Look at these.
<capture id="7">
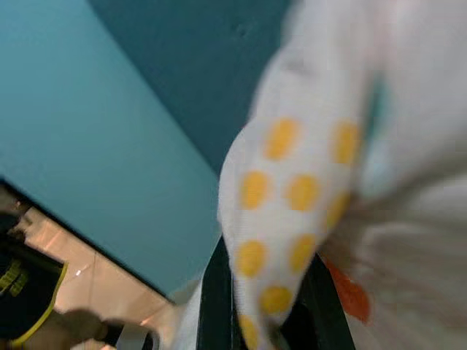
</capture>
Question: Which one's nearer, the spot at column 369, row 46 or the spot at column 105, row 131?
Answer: In the depth comparison of the spot at column 369, row 46 and the spot at column 105, row 131, the closer one is the spot at column 369, row 46.

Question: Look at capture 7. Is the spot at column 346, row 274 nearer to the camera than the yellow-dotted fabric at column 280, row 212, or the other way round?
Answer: Comparing the yellow-dotted fabric at column 280, row 212 and the spot at column 346, row 274, the smaller distance from the camera belongs to the yellow-dotted fabric at column 280, row 212.

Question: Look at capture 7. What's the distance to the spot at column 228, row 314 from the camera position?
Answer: By my estimate, the spot at column 228, row 314 is 0.06 m from the camera.

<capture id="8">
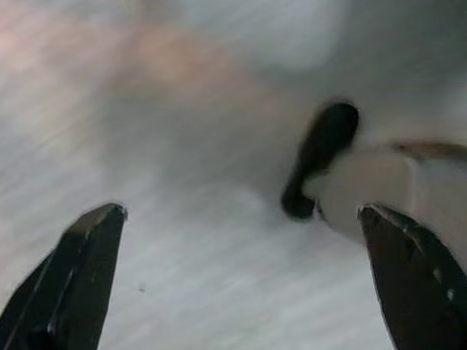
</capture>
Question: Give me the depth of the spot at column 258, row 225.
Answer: In this image, the depth of the spot at column 258, row 225 is roughly 0.61 m.

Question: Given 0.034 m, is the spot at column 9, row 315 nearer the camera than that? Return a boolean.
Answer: False

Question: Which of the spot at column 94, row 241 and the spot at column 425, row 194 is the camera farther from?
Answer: From the camera's viewpoint, the farther of the spot at column 94, row 241 and the spot at column 425, row 194 is the spot at column 425, row 194.

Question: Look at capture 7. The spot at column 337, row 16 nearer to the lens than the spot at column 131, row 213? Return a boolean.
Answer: True

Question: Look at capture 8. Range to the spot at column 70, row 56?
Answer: Looking through the camera, the spot at column 70, row 56 is about 0.52 m away.

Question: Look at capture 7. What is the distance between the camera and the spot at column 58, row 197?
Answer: The z-distance from the camera to the spot at column 58, row 197 is 0.84 m.

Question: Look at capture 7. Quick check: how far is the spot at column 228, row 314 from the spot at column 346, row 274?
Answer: Straight-line distance, the spot at column 228, row 314 to the spot at column 346, row 274: 0.05 m.

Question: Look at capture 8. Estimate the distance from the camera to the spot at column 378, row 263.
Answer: The distance between the lens and the spot at column 378, row 263 is 0.11 m.

